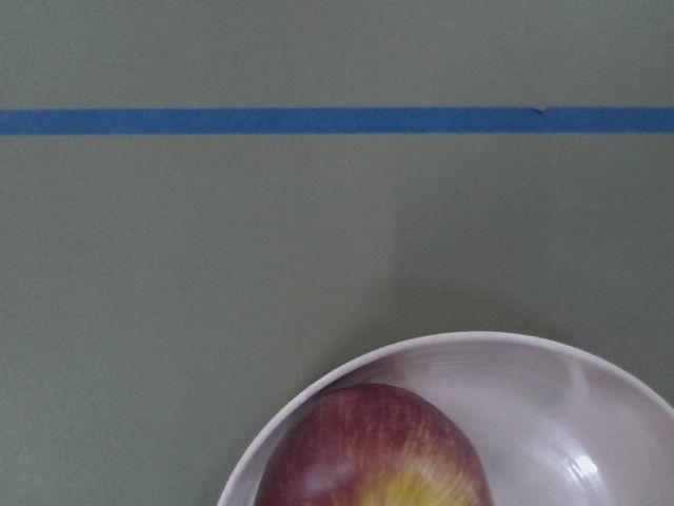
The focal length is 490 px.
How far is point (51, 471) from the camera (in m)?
0.208
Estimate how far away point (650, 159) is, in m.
0.192
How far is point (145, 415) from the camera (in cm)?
20.5
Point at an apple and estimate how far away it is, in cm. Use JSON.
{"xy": [369, 445], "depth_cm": 14.4}
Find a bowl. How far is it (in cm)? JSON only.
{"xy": [565, 429], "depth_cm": 19.0}
